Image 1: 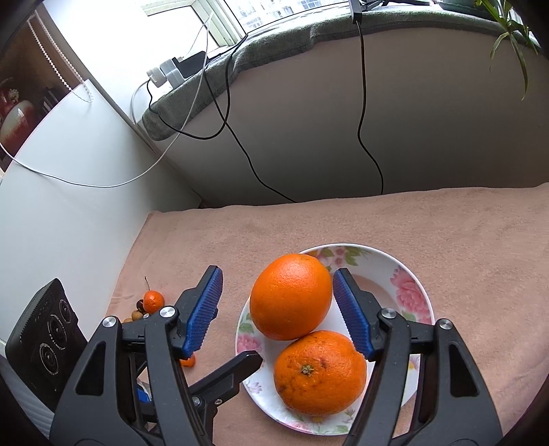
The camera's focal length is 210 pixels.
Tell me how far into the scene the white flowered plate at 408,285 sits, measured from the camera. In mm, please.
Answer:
The camera is 142 mm from the white flowered plate at 408,285.
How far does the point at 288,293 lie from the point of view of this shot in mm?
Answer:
About 141 mm.
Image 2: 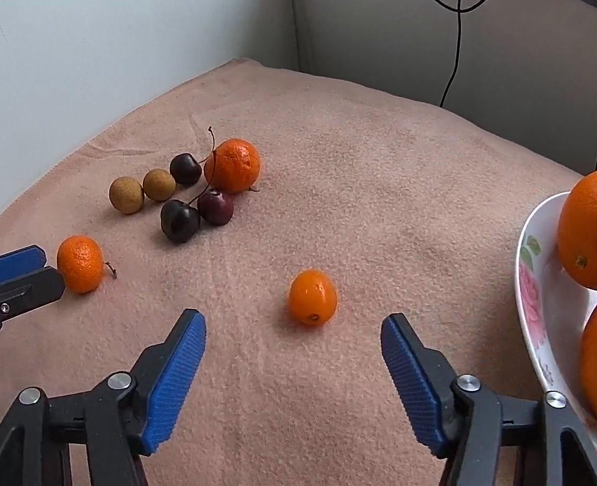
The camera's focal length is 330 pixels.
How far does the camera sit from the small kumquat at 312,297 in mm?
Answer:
Maybe 152 mm.
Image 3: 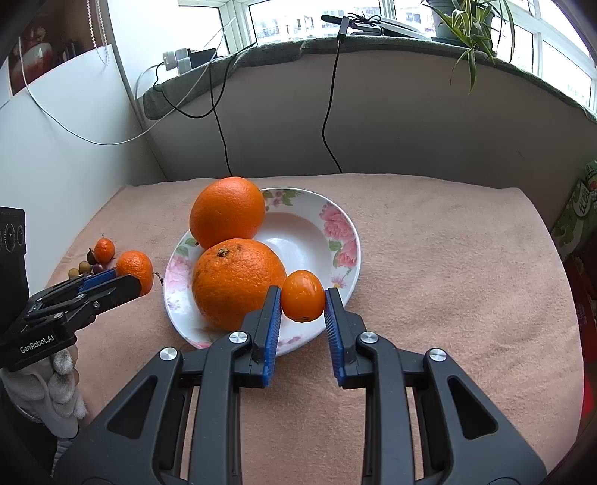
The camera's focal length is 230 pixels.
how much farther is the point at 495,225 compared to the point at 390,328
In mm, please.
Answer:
About 42 mm.
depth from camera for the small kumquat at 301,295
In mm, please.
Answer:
Its depth is about 109 mm.
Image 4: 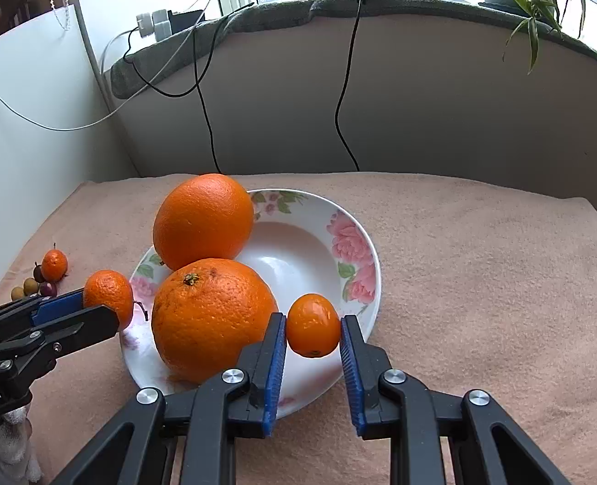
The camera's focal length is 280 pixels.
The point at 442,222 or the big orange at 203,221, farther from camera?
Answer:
The point at 442,222.
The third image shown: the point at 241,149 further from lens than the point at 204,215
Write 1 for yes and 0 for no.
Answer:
1
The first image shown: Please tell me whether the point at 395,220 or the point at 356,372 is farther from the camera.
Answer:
the point at 395,220
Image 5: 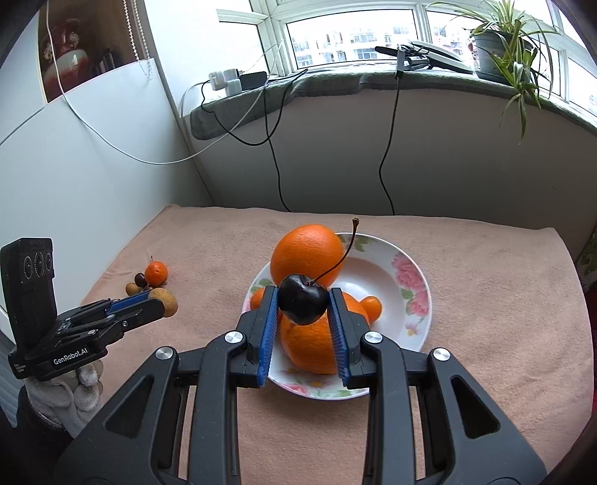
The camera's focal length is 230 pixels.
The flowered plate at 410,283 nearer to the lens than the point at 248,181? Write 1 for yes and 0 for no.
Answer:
1
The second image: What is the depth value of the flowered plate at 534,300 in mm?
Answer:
Estimated at 130 mm.
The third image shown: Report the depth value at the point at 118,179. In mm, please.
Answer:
429 mm.
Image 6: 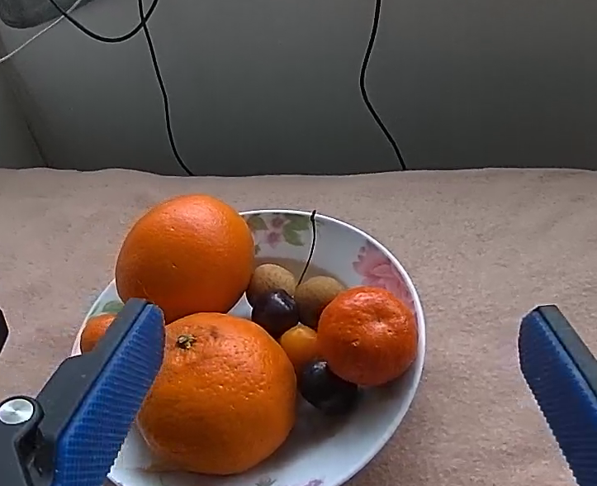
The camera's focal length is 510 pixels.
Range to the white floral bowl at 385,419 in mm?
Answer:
About 194 mm from the camera.
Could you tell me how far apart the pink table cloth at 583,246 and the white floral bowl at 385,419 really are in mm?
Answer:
Somewhere around 165 mm.
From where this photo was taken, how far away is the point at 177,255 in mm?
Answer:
Around 229 mm.
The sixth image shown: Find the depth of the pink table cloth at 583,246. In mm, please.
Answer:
Approximately 267 mm.
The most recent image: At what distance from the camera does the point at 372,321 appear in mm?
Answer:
I'd estimate 195 mm.
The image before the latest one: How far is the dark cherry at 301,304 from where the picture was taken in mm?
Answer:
Roughly 107 mm from the viewpoint.
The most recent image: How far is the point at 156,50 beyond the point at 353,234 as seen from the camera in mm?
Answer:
The gap is 209 mm.
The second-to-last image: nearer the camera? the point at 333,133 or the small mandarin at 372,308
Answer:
The small mandarin at 372,308 sits closer.
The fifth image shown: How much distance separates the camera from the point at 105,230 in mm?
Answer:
About 355 mm from the camera.
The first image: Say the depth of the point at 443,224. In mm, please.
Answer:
The depth is 175 mm.
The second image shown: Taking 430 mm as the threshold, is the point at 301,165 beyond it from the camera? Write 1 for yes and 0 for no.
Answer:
0
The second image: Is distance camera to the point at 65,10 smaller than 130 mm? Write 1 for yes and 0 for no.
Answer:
0
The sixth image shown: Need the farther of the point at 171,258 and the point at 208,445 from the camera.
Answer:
My answer is the point at 171,258.
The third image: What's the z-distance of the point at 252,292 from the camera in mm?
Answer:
It's roughly 139 mm from the lens.
